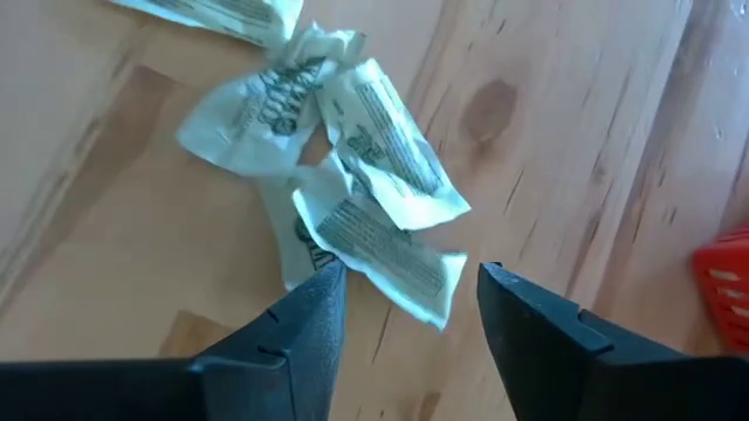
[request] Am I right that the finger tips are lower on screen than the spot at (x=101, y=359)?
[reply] no
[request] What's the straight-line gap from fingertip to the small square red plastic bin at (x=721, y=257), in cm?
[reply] 11.6 centimetres
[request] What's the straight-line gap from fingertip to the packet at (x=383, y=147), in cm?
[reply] 4.3 centimetres
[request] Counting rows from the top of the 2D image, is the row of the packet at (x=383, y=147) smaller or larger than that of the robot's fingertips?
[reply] smaller
